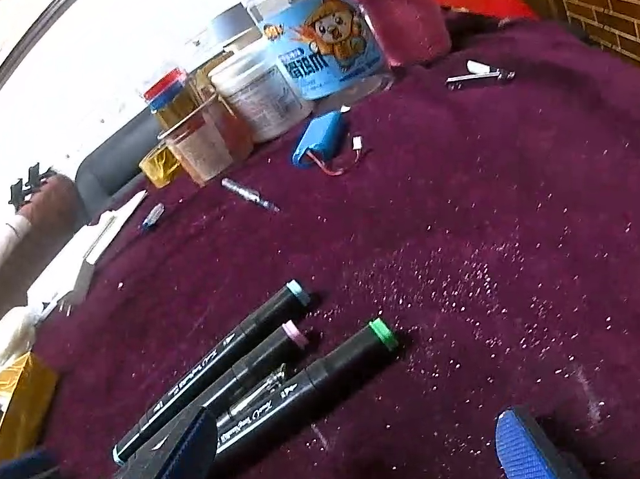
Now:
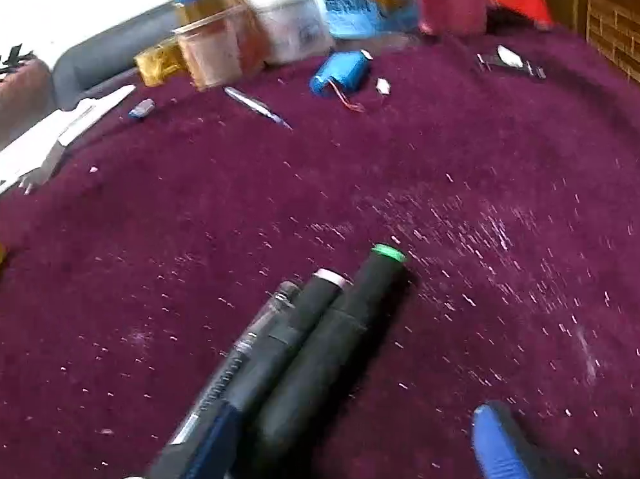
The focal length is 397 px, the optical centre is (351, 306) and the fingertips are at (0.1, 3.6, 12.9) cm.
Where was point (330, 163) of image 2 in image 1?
[317, 243]
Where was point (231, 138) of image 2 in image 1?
[231, 232]
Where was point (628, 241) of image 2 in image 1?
[624, 242]
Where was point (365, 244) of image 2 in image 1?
[353, 325]
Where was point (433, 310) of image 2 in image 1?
[421, 384]
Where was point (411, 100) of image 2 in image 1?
[387, 149]
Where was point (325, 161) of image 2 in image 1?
[313, 241]
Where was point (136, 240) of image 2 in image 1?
[162, 351]
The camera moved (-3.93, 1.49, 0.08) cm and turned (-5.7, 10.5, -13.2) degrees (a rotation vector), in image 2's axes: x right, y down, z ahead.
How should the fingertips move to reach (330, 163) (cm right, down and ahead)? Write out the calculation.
Same point in image 1: (317, 243)
Lens distortion: small
With the camera's turn undone = (317, 243) rotated by (5.7, -10.5, 13.2) degrees = (262, 184)
Parallax in x = 262 - 330 = -68 px
Pixels from centre = 262 - 351 = -89 px
Depth = (focal length * move right - pixels from centre * move ahead) / parallax = (397 * (-3.93) - (-89) * 0.08) / (-68) = (-1560.21 - (-7.12)) / (-68) = -1553.09 / (-68) = 22.8 cm
Right of the camera ≈ -1.3 cm
Down from the camera ≈ -8.6 cm
Offset = (right, down, depth) - fingertips = (-1.3, -8.6, 22.8) - (0.1, 3.6, 12.9) = (-1.4, -12.2, 9.9) cm
Between the fingers? no
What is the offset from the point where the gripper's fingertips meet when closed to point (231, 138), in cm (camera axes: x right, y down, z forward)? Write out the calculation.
Same point in image 1: (231, 232)
Lens distortion: too large to triangulate
Depth by eye ≈ 28.2 cm
Right of the camera ≈ -9.4 cm
Down from the camera ≈ -13.2 cm
Offset = (right, down, depth) - fingertips = (-9.4, -13.2, 28.2) - (0.1, 3.6, 12.9) = (-9.5, -16.8, 15.3) cm
Between the fingers? no
